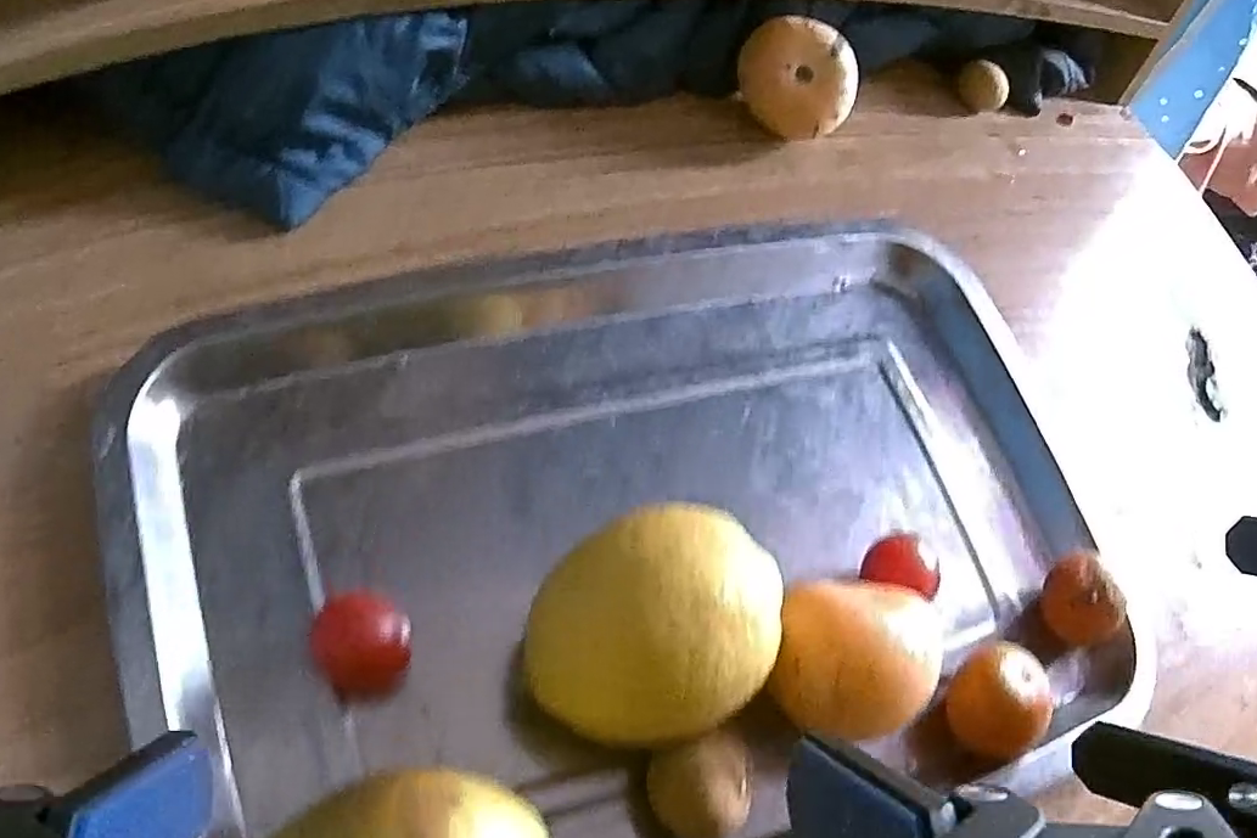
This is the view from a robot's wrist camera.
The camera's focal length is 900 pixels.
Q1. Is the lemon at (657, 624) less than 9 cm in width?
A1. yes

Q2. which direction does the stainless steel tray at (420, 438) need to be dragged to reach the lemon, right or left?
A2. right

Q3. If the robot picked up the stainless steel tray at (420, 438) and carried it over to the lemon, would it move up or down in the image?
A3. down

